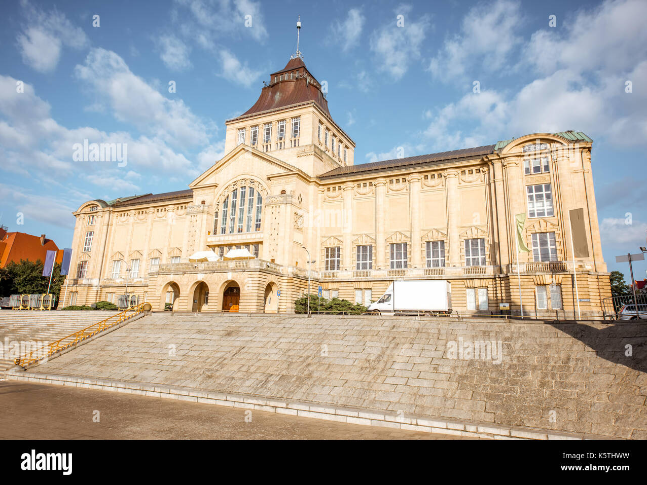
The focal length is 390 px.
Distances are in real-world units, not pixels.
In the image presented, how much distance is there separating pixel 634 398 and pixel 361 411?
338 inches

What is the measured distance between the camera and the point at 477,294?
35.0m

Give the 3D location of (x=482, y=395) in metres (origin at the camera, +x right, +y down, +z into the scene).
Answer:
(5.68, 5.46, 13.98)

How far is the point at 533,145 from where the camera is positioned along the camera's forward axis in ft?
114

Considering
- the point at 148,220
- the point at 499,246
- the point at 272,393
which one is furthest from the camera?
the point at 148,220

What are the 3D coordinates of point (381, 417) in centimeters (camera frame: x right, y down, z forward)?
(194, 585, 1312)

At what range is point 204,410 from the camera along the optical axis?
575 inches

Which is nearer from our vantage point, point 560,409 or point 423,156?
point 560,409

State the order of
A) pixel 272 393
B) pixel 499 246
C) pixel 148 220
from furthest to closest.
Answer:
pixel 148 220, pixel 499 246, pixel 272 393

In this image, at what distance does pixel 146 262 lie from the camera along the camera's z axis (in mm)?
52095

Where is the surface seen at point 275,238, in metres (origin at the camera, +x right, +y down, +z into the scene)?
(-4.98, -0.43, 40.40)

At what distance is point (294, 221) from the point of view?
4107 cm

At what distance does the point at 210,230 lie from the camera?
45897mm

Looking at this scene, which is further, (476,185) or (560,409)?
(476,185)

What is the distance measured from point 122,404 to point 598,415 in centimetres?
1672

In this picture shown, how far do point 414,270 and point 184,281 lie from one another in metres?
22.6

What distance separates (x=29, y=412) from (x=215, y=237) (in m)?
32.0

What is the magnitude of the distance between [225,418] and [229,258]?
26758mm

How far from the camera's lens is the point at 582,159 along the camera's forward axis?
33160 millimetres

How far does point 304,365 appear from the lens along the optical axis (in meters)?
18.4

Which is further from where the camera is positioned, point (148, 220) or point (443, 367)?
point (148, 220)

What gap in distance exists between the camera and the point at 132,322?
99.0 ft
